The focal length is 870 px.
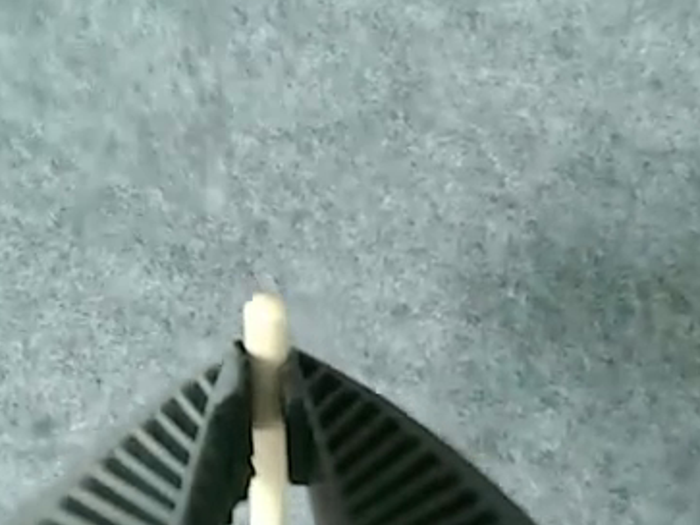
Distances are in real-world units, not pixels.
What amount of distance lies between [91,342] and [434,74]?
0.116m

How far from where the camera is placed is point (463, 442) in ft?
0.706

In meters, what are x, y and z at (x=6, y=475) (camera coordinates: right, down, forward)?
(-0.093, 0.058, 0.235)

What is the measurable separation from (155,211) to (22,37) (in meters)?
0.065

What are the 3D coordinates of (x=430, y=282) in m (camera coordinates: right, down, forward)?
(0.020, 0.005, 0.220)

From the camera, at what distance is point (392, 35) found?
0.228 metres

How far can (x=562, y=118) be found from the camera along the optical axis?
218 mm

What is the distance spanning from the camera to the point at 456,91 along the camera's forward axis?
223 mm

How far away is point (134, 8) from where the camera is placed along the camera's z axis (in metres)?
0.241

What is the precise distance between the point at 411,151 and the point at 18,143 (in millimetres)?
110

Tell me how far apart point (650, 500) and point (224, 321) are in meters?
0.114

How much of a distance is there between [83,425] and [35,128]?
0.083 metres

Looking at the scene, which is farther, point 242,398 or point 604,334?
point 604,334

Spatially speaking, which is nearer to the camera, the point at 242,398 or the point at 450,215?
the point at 242,398

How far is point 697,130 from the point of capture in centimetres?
21.2

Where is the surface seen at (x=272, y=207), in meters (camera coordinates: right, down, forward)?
(-0.020, -0.014, 0.229)

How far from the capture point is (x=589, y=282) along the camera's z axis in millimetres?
213

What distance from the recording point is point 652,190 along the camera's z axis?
21.2 centimetres

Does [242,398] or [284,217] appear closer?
[242,398]

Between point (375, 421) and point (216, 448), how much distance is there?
0.067 ft

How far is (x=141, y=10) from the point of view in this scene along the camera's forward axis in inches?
9.48
